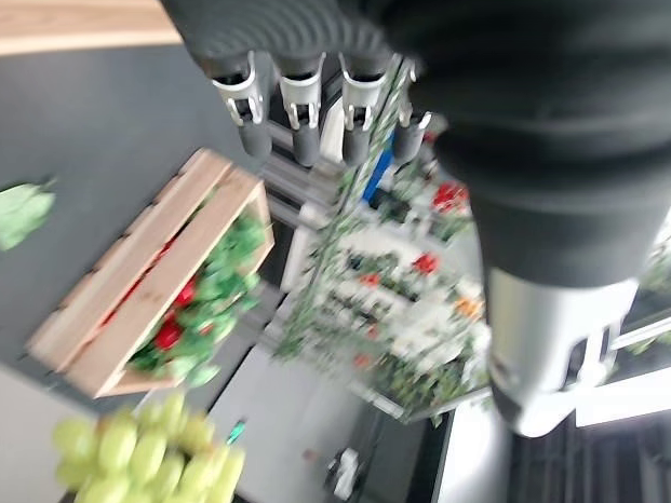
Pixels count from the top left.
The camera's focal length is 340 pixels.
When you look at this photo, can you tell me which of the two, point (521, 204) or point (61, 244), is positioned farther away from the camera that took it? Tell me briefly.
Looks like point (61, 244).
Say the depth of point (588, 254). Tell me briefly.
64 mm.
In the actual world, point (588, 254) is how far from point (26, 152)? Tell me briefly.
Roughly 474 mm in a straight line.
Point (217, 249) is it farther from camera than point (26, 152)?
yes
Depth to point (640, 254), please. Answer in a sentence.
The depth is 65 mm.
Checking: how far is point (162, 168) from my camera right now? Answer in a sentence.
It's roughly 546 mm from the lens.
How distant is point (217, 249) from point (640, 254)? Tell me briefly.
~545 mm
